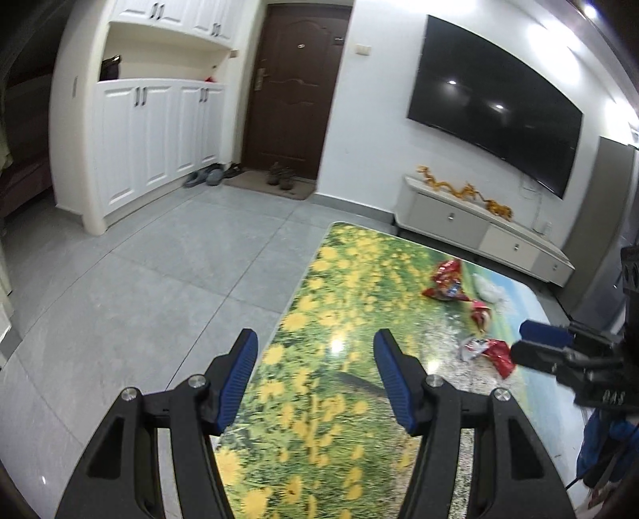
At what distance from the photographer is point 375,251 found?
1.540 ft

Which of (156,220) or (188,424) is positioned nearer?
(188,424)

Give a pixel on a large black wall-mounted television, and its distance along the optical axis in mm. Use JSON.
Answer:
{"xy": [495, 116], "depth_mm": 1100}

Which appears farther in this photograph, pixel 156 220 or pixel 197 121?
pixel 197 121

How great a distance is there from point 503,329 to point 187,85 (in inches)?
86.98

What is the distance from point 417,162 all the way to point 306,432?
1.767 meters

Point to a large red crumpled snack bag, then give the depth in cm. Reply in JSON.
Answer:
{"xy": [445, 282], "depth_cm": 37.4}

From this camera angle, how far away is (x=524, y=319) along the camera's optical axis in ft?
1.218

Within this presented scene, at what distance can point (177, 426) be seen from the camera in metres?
0.051

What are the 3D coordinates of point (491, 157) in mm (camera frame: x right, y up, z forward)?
(1289, 823, 1326)

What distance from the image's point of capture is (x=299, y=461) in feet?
0.528

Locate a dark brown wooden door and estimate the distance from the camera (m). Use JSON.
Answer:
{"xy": [292, 92], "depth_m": 1.889}

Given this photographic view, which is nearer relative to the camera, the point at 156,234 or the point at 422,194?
the point at 156,234

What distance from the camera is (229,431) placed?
0.560ft

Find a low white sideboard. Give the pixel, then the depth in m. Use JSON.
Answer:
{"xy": [479, 232], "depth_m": 1.401}

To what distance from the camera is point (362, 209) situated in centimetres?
180.5

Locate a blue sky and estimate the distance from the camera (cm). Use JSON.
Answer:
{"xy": [516, 290], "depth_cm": 45.8}

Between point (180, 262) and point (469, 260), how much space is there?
1884 mm

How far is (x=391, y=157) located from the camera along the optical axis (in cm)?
154.8

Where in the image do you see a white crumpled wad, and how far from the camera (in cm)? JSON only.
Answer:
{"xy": [489, 290], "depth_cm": 38.5}

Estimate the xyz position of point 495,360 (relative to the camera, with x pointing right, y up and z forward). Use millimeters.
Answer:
(260, -133, 269)

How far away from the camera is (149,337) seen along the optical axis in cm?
69.2

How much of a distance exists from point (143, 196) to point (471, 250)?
236.4 centimetres
